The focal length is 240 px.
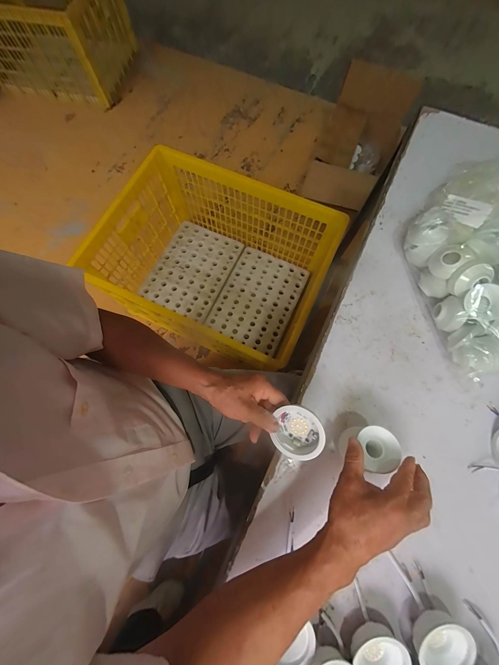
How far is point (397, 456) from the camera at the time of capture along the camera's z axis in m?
0.317

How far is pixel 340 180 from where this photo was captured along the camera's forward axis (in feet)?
4.282

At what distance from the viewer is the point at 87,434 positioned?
0.760 feet

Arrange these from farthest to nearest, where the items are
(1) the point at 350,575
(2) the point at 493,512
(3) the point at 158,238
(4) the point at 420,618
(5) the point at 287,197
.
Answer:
(3) the point at 158,238 → (5) the point at 287,197 → (2) the point at 493,512 → (4) the point at 420,618 → (1) the point at 350,575

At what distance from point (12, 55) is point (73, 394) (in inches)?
92.62

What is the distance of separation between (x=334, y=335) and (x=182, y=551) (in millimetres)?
478

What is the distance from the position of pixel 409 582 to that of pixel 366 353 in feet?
1.065

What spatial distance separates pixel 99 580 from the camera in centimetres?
22.3

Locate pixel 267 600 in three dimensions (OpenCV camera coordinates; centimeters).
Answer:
(1.8, 26.8, 24.2)

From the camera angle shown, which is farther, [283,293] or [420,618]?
[283,293]

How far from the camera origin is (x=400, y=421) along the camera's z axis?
401 mm

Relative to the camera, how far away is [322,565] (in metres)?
0.245

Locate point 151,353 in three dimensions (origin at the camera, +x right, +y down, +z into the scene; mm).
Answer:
(-139, 29, 342)

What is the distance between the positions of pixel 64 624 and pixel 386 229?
68.5cm

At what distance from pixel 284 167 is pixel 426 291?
1.432 m

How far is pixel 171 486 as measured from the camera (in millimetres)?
328

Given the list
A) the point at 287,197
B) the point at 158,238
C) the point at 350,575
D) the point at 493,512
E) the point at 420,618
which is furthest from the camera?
the point at 158,238

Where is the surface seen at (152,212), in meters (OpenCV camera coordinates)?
(-0.452, -0.562, 1.127)

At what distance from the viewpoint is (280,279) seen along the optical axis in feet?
4.149

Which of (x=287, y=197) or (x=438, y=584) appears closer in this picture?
(x=438, y=584)

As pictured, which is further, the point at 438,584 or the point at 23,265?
the point at 438,584

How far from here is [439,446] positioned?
39.1 centimetres

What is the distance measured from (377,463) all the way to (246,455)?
0.293 m
